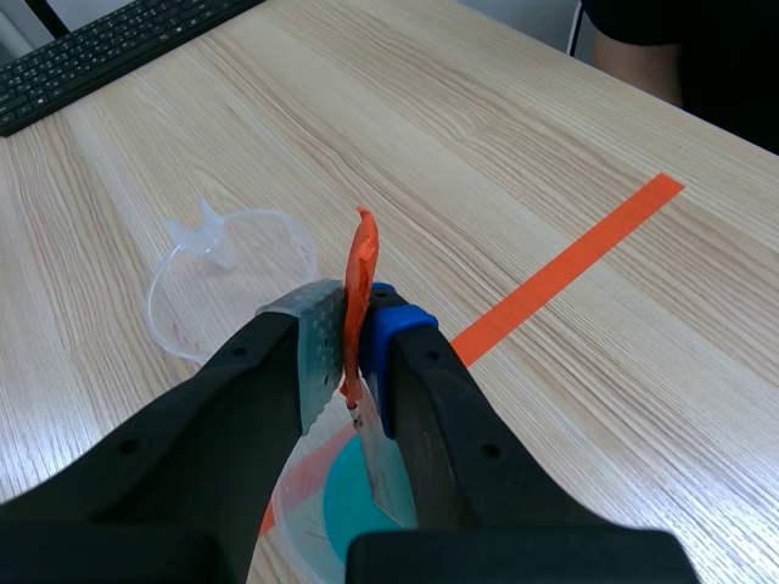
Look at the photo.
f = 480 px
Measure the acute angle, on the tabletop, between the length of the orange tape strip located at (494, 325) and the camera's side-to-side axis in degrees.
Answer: 36
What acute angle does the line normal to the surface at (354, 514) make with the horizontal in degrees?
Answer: 88
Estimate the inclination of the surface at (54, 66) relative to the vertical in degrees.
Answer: 86
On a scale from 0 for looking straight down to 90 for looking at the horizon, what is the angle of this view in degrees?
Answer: 32
